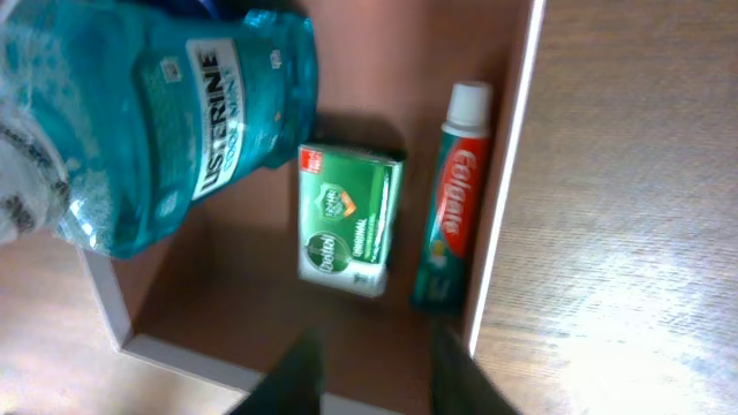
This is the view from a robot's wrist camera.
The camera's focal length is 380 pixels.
Coming at the green packet near [349, 174] from the side opposite the teal Listerine mouthwash bottle near [157, 103]: is that the left or right in the camera image?
Right.
If I tell someone to run a cable straight from the camera to one object, which needs more cable, the teal Listerine mouthwash bottle near [157, 103] or the green packet near [349, 174]?
The green packet.
Turned upside down by a half turn, would the image show the teal Listerine mouthwash bottle near [157, 103] in its right half?
Yes.
Sweeping upward from the bottom border of the picture, would the teal Listerine mouthwash bottle near [157, 103] be reached before the green packet near [349, 174]?
No.
